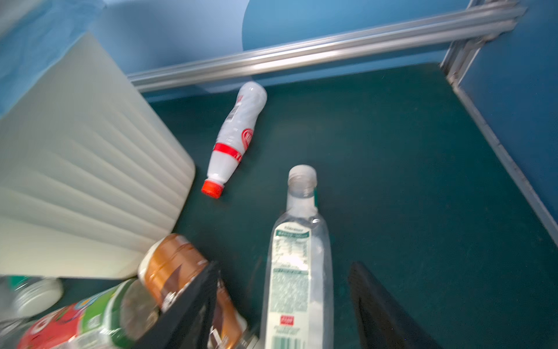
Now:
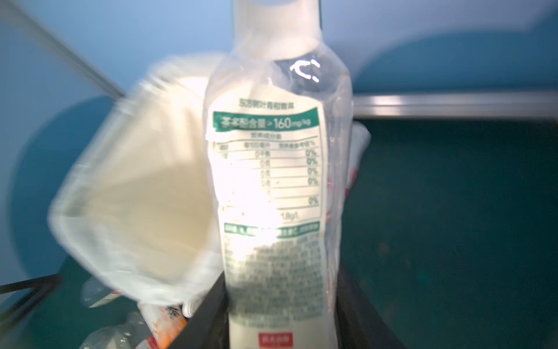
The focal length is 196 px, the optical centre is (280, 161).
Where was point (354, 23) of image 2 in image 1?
out of view
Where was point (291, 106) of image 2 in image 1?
moved
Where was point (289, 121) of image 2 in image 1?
moved
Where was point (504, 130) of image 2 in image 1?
[394, 76]
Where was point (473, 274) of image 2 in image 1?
[377, 222]
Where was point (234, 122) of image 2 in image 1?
moved
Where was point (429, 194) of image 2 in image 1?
[329, 146]
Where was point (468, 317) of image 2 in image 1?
[375, 277]
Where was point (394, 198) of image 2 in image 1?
[293, 157]
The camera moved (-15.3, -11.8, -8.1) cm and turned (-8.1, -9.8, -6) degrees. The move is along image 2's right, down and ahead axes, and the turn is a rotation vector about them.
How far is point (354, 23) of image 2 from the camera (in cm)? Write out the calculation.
In image 1: out of view, so can't triangulate
Estimated depth ≈ 33.6 cm
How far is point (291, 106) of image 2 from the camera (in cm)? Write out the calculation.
In image 1: it moved, so can't triangulate
Estimated depth ≈ 7.5 cm
